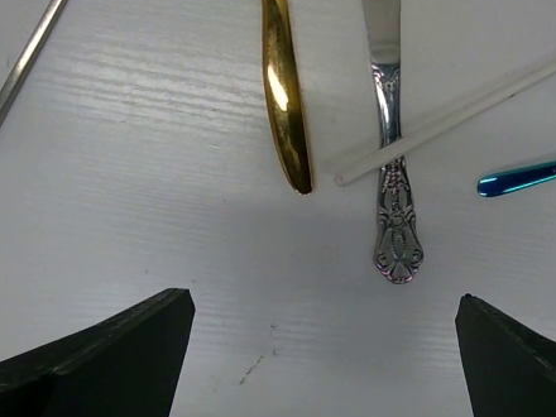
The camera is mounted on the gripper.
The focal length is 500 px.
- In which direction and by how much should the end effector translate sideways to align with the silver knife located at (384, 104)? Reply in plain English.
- Estimate: 2.6 centimeters to the right.
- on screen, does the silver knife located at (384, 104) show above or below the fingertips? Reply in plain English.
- In the picture, the silver knife located at (384, 104) is above the fingertips.
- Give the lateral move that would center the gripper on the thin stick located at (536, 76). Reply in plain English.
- Just about 10.4 centimeters to the right.
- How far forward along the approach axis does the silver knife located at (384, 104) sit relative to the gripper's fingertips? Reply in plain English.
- 13.0 centimeters.
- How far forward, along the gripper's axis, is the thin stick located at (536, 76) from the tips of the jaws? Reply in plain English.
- The thin stick located at (536, 76) is 14.5 centimeters ahead.
